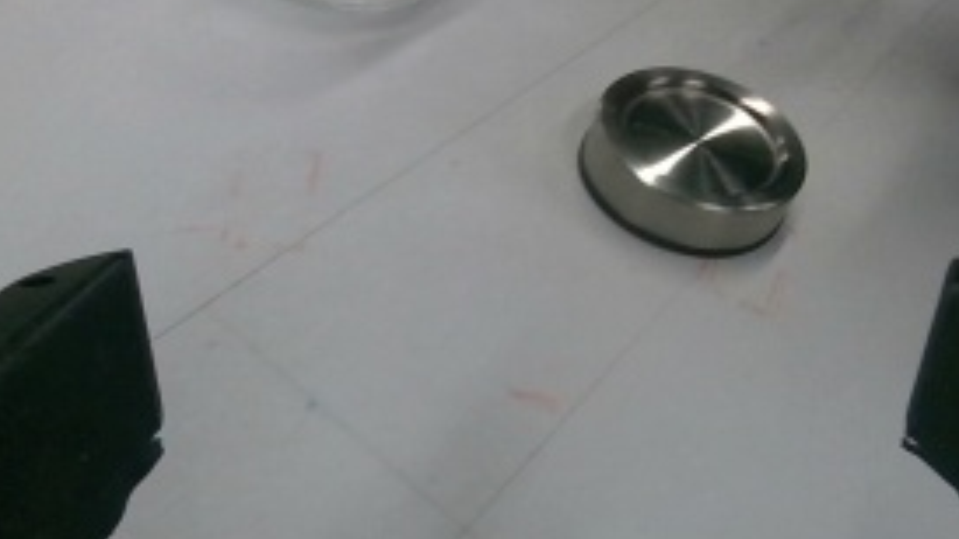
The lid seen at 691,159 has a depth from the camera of 10 in.
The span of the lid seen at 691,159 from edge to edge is 3 in.
